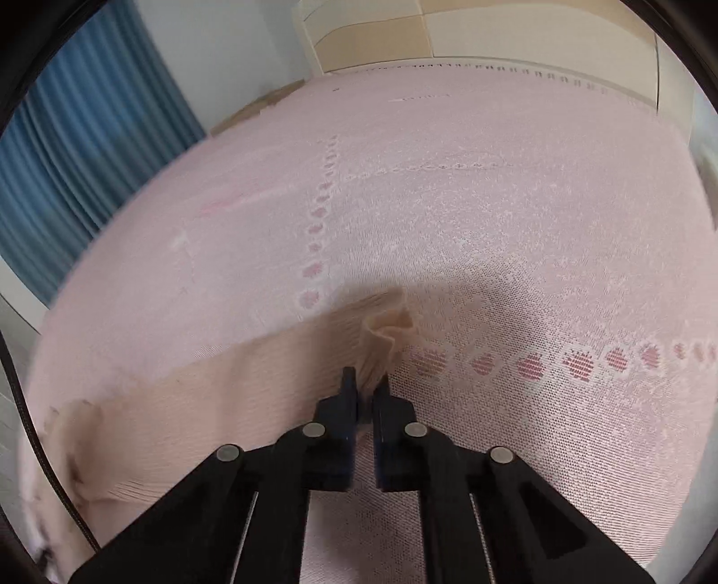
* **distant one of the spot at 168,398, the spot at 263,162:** The spot at 263,162.
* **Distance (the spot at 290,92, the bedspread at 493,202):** 1289 mm.
